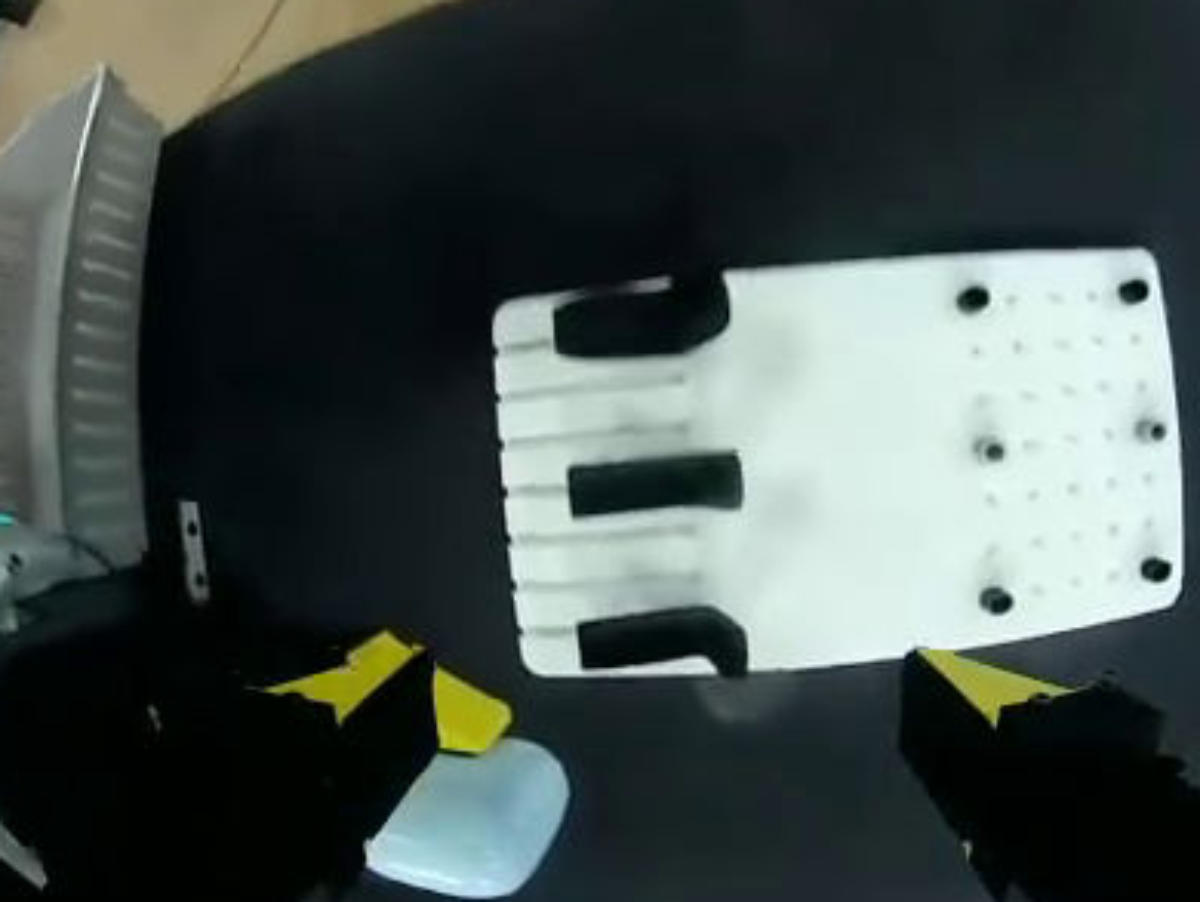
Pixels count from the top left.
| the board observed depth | 24.5 cm |
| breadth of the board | 16.1 cm |
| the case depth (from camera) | 11.2 cm |
